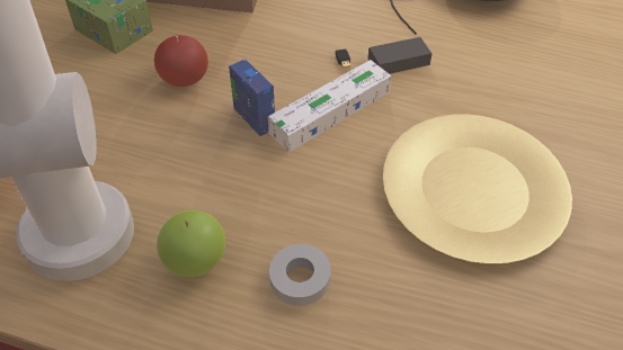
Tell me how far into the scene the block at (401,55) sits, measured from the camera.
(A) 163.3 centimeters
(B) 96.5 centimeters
(B)
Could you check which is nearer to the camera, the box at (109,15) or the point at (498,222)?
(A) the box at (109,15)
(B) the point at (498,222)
(B)
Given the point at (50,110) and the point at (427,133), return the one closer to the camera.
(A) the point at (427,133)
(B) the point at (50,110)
(B)
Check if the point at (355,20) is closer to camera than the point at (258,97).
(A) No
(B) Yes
(A)
